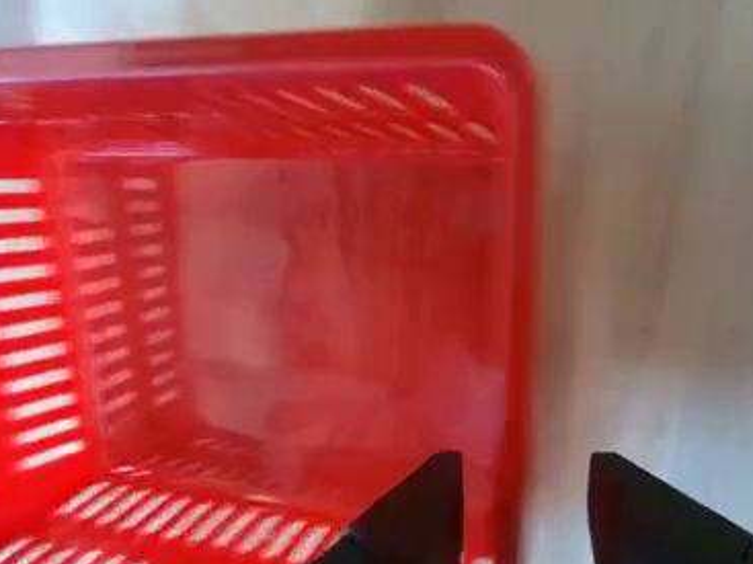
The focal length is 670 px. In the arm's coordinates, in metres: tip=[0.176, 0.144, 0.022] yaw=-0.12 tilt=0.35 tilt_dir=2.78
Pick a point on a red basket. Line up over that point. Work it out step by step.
Red basket: pixel (167, 343)
Spot straight below the gripper: (583, 412)
Gap right in the image: about -0.107 m
Gap up in the image: about 0.009 m
Image right, in the arm's axes = (cos(yaw), sin(yaw)) = (cos(-0.12), sin(-0.12)) = (0.993, -0.120)
Image up, in the arm's axes = (-sin(yaw), cos(yaw)) = (0.120, 0.993)
Move = gap right * image right + gap up * image up = -0.107 * (0.993, -0.120) + 0.009 * (0.120, 0.993) = (-0.105, 0.022) m
Target = tip + move = (0.176, 0.144) + (-0.105, 0.022) = (0.071, 0.166) m
Length of the move = sqrt((-0.105)^2 + 0.022^2) = 0.107 m
Lined up before the move (within 0.02 m)? 0.107 >= 0.02, so no
